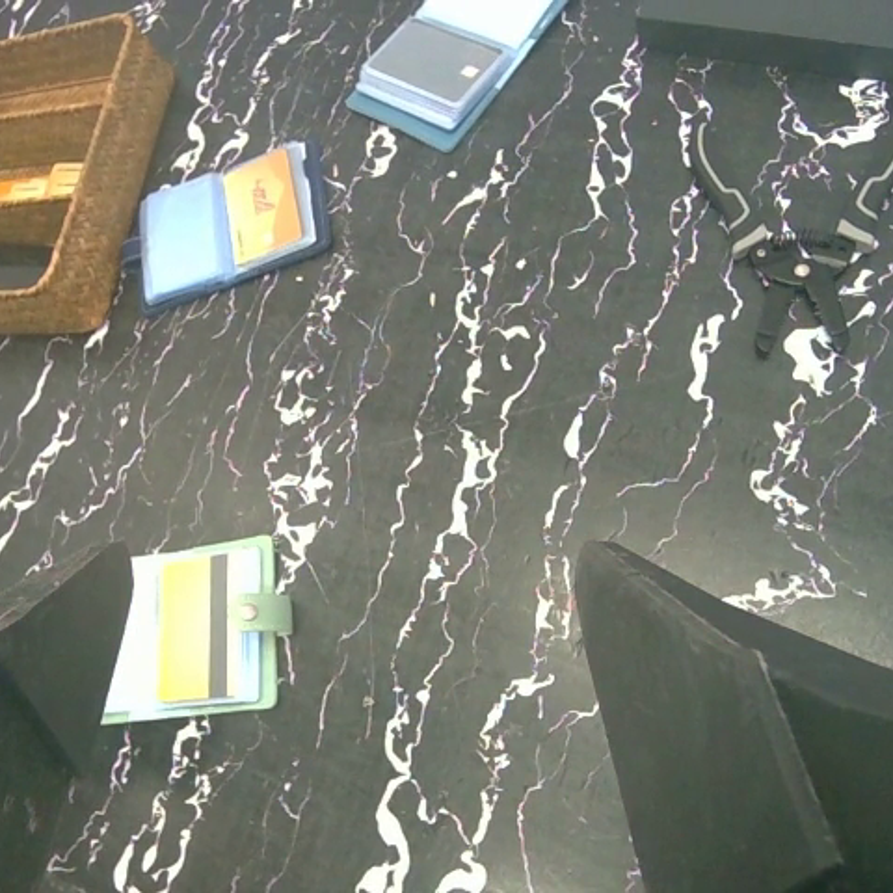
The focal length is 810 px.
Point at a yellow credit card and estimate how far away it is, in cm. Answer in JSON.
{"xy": [259, 185], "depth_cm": 59.5}
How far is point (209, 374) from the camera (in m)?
0.568
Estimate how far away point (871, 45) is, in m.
0.447
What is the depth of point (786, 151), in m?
0.469
